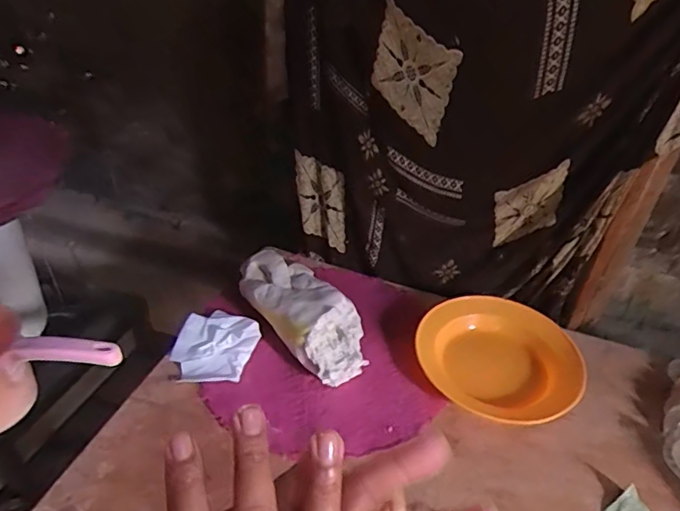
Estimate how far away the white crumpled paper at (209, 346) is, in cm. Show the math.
Opposite edges: (172, 346), (256, 346)
True span ≈ 11.3 cm
Apparent span = 256 - 172 = 84 px
Focal length ≈ 530 px
Distance = focal length × true span / apparent span = 530 × 11.3 / 84 = 71.3 cm
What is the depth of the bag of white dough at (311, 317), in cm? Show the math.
Opposite edges: (256, 252), (360, 374)
True span ≈ 22.6 cm
Apparent span = √((360 - 256)² + (374 - 252)²) = 160 px
Distance = focal length × true span / apparent span = 530 × 22.6 / 160 = 74.9 cm
